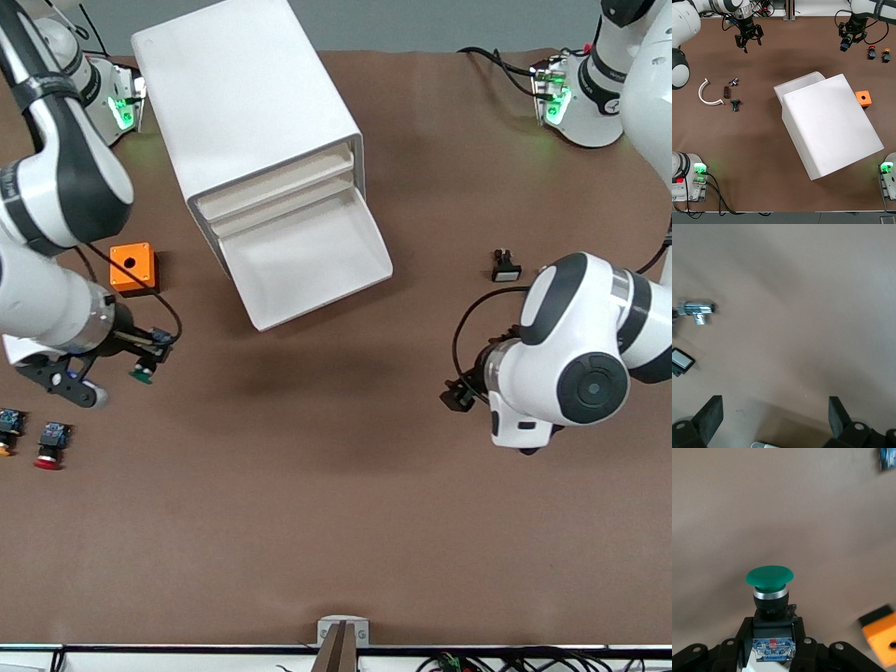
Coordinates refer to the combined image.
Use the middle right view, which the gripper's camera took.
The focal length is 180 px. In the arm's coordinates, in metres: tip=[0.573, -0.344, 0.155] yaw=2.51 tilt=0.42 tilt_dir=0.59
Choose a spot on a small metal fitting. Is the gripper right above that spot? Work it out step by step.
Small metal fitting: pixel (698, 310)
Where the gripper would land: (794, 331)
Offset right in the image ≈ -0.155 m
Offset up in the image ≈ 0.039 m
Image right, in the arm's axes = (cos(yaw), sin(yaw)) = (cos(2.51), sin(2.51)) = (-0.807, 0.590)
Image up, in the arm's axes = (-sin(yaw), cos(yaw)) = (-0.590, -0.807)
Move = offset right × image right + offset up × image up = -0.155 × (-0.807, 0.590) + 0.039 × (-0.590, -0.807) = (0.102, -0.123) m
Goal = tip + move = (0.573, -0.344) + (0.102, -0.123) = (0.675, -0.467) m
Length of the move = √(0.102² + (-0.123)²) = 0.160 m
Lined up (within 0.02 m)? 0.160 ≥ 0.02, so no
